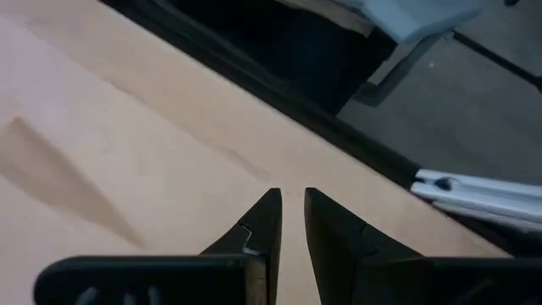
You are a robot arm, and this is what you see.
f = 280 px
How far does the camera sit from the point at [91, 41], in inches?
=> about 8.0 in
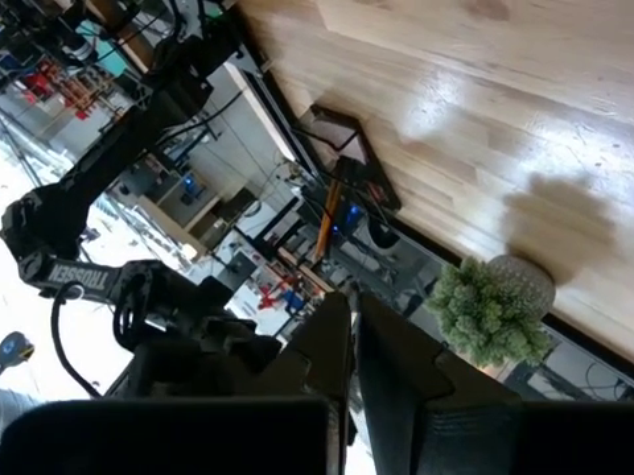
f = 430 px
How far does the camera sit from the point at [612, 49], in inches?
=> about 9.9 in
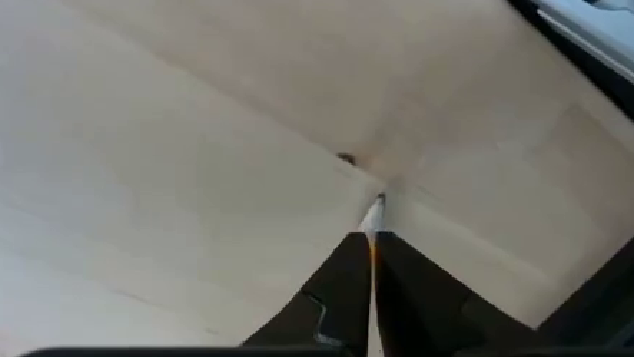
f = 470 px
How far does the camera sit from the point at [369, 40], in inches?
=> about 4.1 in
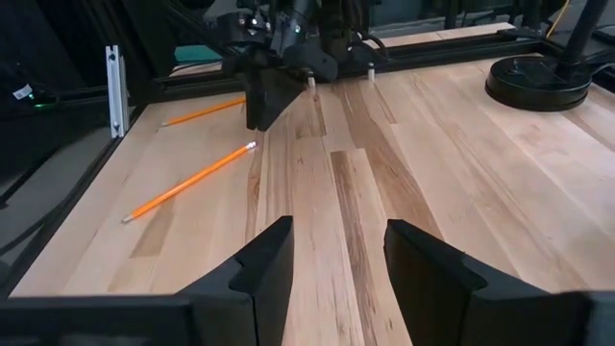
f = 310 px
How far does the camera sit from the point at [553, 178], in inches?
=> about 12.7 in
